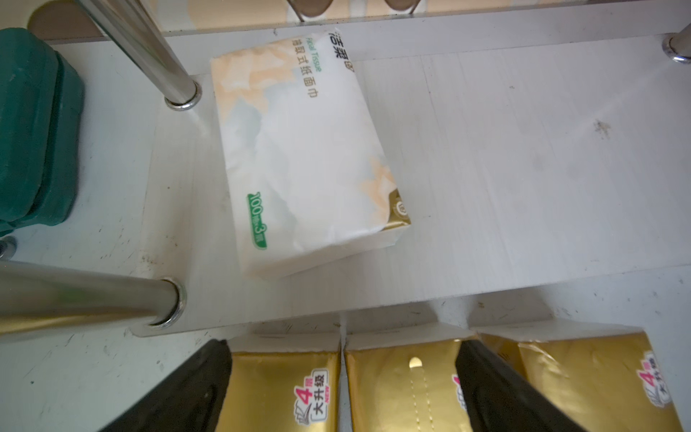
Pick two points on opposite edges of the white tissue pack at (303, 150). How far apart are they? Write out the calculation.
Physical size ≈ 8.1 cm
Edge pixels: (226, 173), (375, 130)
Apparent size = √((375 - 226)² + (173 - 130)²) = 155 px
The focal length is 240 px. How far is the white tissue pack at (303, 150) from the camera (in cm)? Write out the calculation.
Distance = focal length · physical size / apparent size = 240 · 8.1 / 155 = 12.5 cm
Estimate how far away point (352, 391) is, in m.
0.14
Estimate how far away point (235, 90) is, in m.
0.14
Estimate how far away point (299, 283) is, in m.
0.16
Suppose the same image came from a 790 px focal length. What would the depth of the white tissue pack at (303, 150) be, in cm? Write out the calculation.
Distance = focal length · physical size / apparent size = 790 · 8.1 / 155 = 41.3 cm
